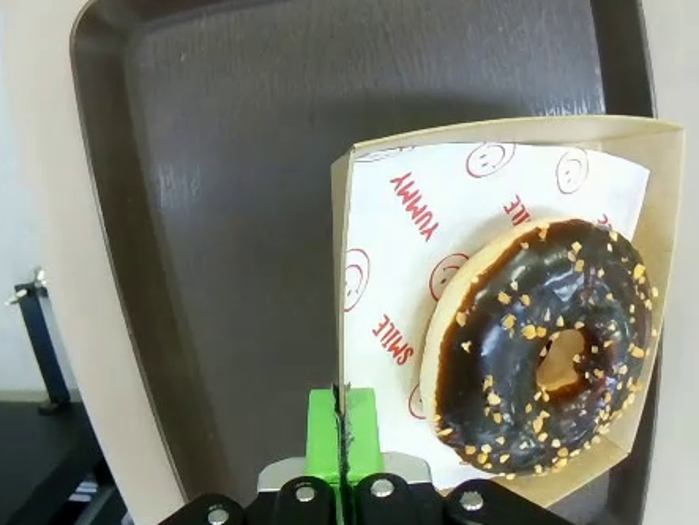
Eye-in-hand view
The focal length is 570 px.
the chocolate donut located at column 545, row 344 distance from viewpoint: 0.161 meters
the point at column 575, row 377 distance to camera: 0.174 meters
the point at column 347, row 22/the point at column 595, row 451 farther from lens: The point at column 347, row 22
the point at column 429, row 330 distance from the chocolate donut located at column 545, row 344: 0.035 meters
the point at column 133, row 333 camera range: 0.301 meters
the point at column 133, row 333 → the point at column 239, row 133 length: 0.124 meters
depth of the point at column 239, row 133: 0.291 meters
